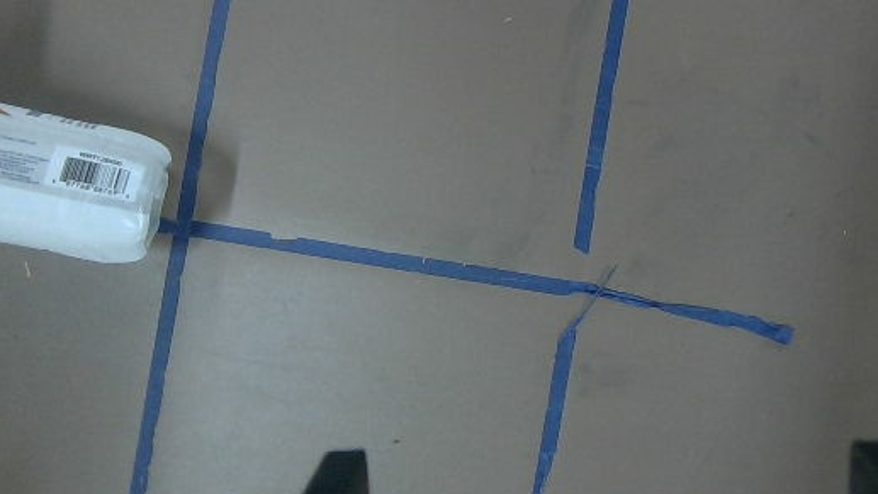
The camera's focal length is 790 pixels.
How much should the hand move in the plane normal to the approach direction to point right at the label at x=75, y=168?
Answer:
The sideways and vertical offset from the gripper's axis to the label at x=75, y=168 is 10.4 inches left and 1.5 inches up.
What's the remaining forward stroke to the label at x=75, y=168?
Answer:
The forward offset of the label at x=75, y=168 from the gripper's fingertips along the gripper's axis is 10.5 inches.
